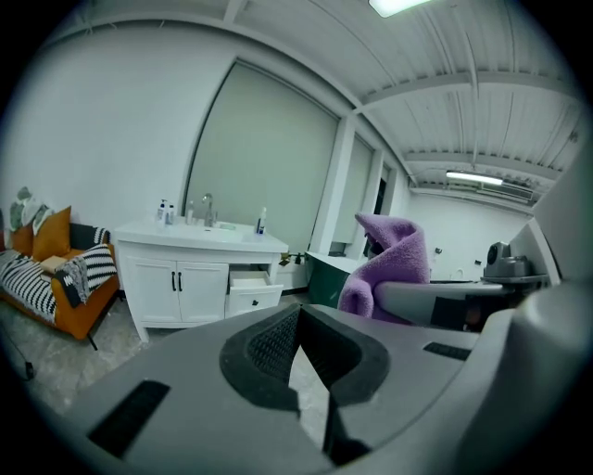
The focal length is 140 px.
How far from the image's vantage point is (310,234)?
1934mm

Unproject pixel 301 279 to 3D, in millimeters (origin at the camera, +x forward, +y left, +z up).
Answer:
(1758, -40, -563)

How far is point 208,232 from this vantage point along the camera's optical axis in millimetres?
915

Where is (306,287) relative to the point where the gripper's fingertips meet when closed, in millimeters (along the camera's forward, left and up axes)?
(1727, -97, -642)

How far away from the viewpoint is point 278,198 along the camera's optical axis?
1.525 m

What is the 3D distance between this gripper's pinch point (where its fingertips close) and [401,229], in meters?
0.108

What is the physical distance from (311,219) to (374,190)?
4.583ft

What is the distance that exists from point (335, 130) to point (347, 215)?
1.341m

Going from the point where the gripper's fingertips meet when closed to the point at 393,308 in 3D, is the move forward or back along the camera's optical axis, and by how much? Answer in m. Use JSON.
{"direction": "back", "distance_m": 0.018}

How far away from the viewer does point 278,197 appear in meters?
1.521

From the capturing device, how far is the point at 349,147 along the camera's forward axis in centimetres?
171.4

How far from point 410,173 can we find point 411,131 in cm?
148.8

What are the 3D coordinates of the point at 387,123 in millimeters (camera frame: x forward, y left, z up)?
(1719, -1487, 1875)

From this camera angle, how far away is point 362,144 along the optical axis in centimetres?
206.0

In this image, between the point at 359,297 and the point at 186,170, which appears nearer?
the point at 359,297

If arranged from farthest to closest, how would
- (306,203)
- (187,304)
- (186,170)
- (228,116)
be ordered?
(306,203) > (228,116) > (186,170) > (187,304)

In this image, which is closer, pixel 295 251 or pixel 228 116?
pixel 228 116

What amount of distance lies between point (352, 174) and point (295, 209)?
1201 mm

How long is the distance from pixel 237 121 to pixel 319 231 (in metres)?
1.565

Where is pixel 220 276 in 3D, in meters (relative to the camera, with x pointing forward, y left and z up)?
(0.750, 0.458, -0.236)

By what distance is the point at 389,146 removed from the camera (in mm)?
2183

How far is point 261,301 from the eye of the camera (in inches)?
27.88

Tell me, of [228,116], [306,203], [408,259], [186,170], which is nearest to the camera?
[408,259]

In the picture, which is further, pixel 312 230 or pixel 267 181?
pixel 312 230

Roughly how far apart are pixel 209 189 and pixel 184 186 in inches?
8.74

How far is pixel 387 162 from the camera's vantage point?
2537 mm

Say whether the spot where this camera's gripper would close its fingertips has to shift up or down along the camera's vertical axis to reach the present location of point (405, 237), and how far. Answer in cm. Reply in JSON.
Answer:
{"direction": "up", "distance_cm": 5.3}
